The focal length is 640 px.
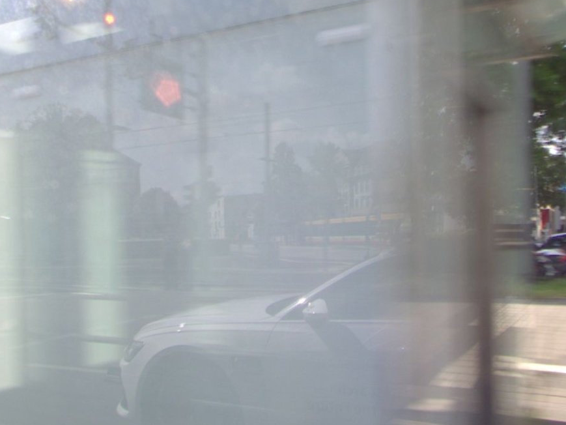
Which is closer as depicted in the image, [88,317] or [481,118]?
[88,317]

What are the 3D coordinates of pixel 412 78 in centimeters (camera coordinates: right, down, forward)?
(43, -42, 211)

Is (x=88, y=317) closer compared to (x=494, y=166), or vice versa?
(x=88, y=317)

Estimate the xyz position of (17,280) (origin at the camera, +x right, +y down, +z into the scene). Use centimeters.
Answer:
(-119, 29, 286)

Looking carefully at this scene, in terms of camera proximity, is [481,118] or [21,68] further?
[481,118]

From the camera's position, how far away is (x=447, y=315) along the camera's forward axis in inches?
415

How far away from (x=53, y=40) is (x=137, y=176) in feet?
2.42

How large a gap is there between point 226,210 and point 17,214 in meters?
1.13

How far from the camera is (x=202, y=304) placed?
2.38 meters

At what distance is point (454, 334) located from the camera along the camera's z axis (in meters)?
8.94

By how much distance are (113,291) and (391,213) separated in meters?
1.21

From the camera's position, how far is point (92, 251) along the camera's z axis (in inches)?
105

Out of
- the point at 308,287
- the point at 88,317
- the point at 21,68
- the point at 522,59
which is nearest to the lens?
the point at 308,287

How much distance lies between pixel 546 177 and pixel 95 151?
7070 centimetres

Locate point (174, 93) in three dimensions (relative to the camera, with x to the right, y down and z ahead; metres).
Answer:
(-0.42, -0.44, 2.49)

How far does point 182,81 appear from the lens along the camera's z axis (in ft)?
8.06

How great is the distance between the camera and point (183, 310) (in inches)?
95.5

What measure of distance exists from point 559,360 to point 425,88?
5922mm

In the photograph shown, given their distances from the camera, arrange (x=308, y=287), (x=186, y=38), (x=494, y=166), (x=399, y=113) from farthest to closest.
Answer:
1. (x=494, y=166)
2. (x=186, y=38)
3. (x=308, y=287)
4. (x=399, y=113)

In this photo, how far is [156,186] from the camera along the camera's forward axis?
279 centimetres

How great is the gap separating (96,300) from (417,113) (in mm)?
1483

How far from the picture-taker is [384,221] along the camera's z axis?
6.89ft

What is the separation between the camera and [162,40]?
2.48m
